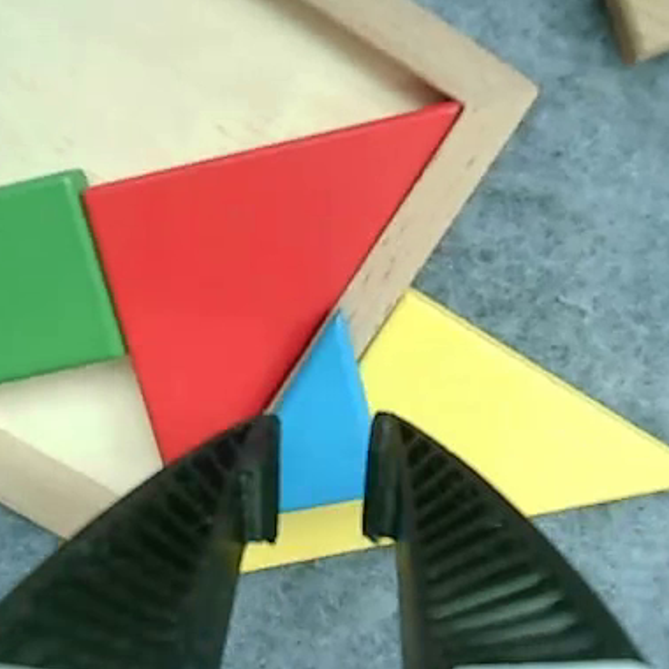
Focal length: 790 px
Counting items across the picture from one side, which side, right or left, should you count from for the red triangle @ column 231, row 252 to be counted after the green square? Answer: left
Which side, left or right, should the arm veer to avoid clipping the green square? Answer: right
